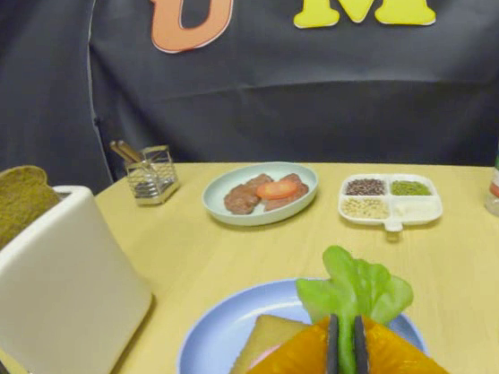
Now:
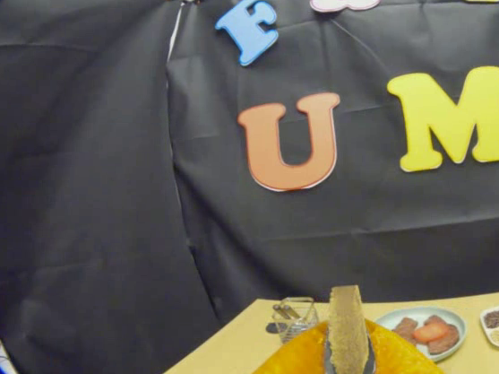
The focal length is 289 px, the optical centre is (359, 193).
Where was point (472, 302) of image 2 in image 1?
[343, 167]
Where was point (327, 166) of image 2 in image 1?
[220, 25]
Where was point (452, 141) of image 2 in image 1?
[353, 2]
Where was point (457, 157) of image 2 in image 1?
[356, 16]
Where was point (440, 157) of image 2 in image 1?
[337, 15]
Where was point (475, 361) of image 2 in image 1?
[313, 233]
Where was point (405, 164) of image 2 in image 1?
[298, 21]
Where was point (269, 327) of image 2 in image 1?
[134, 189]
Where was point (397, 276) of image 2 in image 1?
[278, 140]
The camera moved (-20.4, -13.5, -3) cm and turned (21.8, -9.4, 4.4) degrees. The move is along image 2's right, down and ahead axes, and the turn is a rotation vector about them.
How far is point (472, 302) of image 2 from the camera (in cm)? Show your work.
Same point in image 1: (343, 167)
Lens distortion: too large to triangulate
Depth ≈ 63.2 cm
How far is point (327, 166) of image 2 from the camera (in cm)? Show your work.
Same point in image 1: (220, 25)
Lens distortion: too large to triangulate
Depth ≈ 82.4 cm
